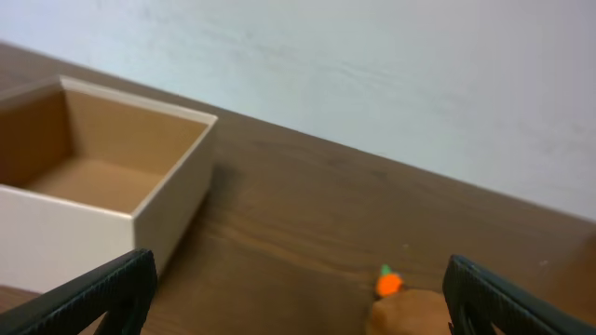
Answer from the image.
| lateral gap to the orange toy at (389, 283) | Right 3.3 in |
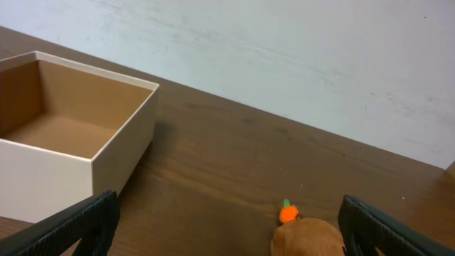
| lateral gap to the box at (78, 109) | Left 9.2 in |
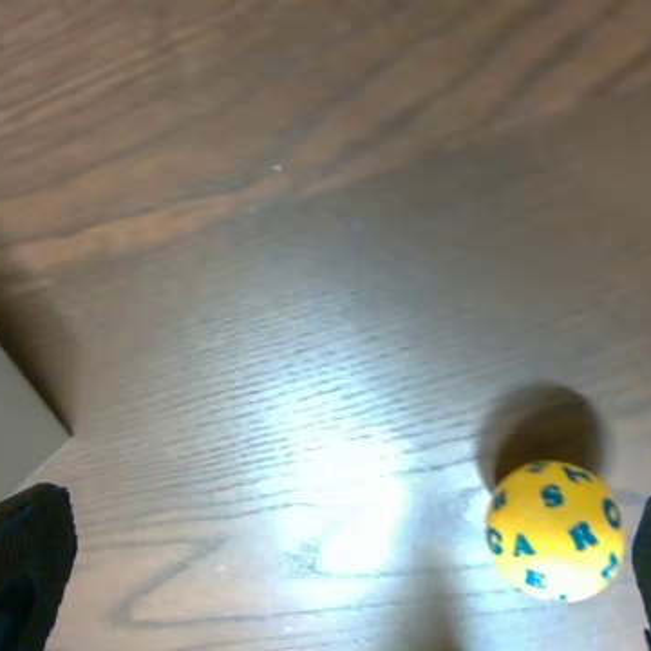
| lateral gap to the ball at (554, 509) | Right 3.8 in |
